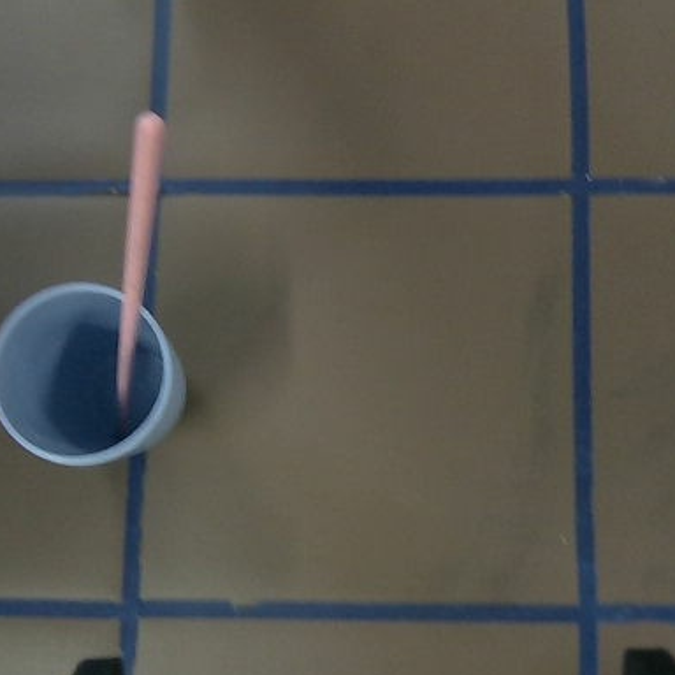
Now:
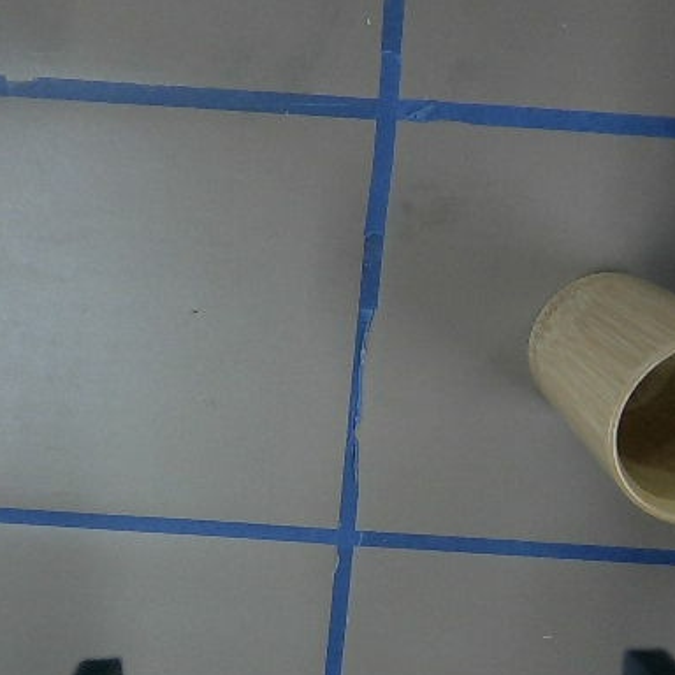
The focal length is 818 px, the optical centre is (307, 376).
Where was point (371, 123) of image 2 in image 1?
[574, 628]
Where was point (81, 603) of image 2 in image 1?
out of view
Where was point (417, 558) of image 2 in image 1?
out of view
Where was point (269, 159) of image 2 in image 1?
[480, 665]
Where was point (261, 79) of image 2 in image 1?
[468, 593]
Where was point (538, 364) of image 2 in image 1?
out of view
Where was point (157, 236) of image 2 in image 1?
out of view
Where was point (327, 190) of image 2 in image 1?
out of view
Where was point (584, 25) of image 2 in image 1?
out of view
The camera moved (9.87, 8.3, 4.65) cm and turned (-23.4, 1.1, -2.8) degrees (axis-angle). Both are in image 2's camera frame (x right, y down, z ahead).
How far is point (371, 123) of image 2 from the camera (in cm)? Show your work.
Same point in image 1: (574, 628)
Lens distortion: small
Corrected for the turn = (574, 628) rotated by (23.4, -1.1, 2.8) degrees = (542, 297)
Disparity in y = 297 - 123 = 174 px
Pixels from centre = 297 - 376 = -79 px
Depth = (focal length * move down - pixels from centre * move ahead) / disparity = (818 * 8.3 - (-79) * 4.65) / 174 = (6789.4 - (-367.35)) / 174 = 7156.75 / 174 = 41.1 cm
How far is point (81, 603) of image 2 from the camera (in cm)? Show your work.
Same point in image 1: out of view, so can't triangulate
Depth: about 49.7 cm
